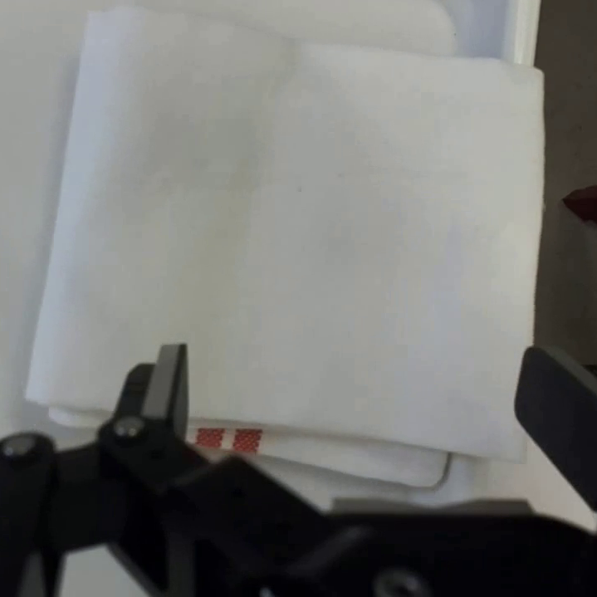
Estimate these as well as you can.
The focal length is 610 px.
width of the white cloth towel at (x=299, y=222):
0.176m
